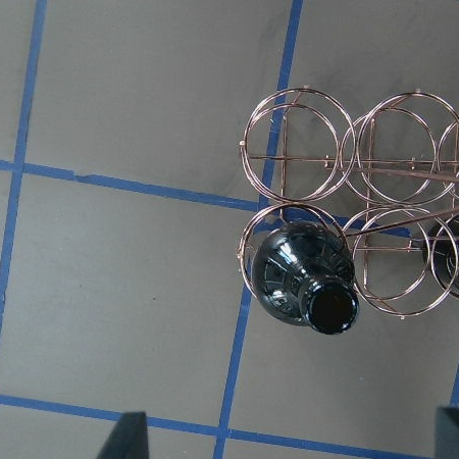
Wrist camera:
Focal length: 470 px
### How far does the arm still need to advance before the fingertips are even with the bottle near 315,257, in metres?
~0.149 metres

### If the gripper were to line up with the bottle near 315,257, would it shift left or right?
Right

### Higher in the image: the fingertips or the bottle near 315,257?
The bottle near 315,257

